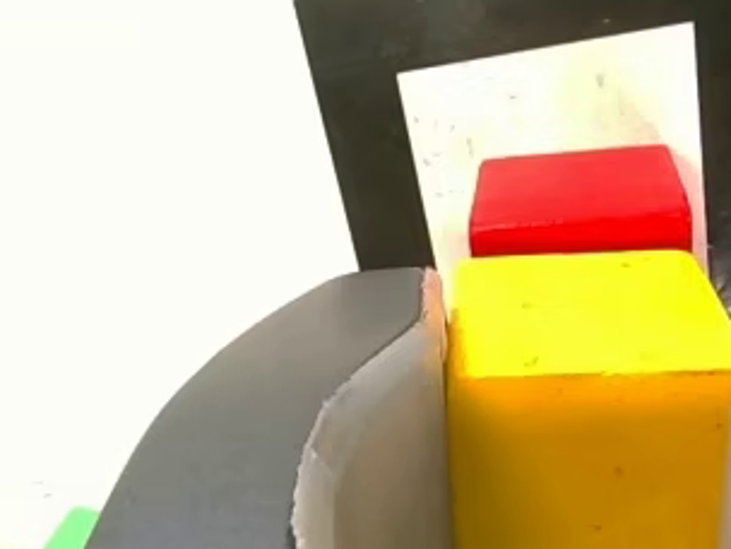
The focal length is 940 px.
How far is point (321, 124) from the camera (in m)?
0.204
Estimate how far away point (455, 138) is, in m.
0.203
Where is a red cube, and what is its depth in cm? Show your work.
Pixel: (599, 198)
Edge pixels: (475, 204), (687, 196)
Apparent span = sqrt((687 - 475)^2 + (204 - 196)^2) = 212 px
Physical span: about 3.9 cm
Depth = focal length * physical span / apparent span = 940 * 3.9 / 212 = 17.3 cm
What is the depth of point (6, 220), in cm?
22.2
